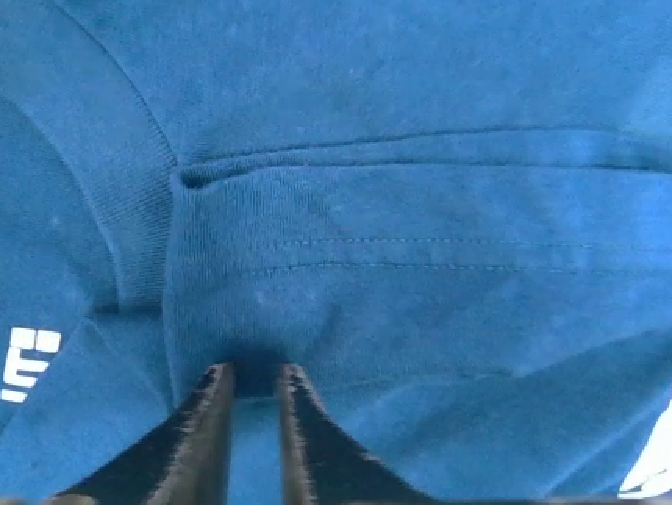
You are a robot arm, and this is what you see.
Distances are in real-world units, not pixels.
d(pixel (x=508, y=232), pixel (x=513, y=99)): 3 centimetres.
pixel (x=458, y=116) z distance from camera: 14 centimetres.
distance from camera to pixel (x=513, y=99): 14 centimetres.
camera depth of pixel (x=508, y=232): 15 centimetres.
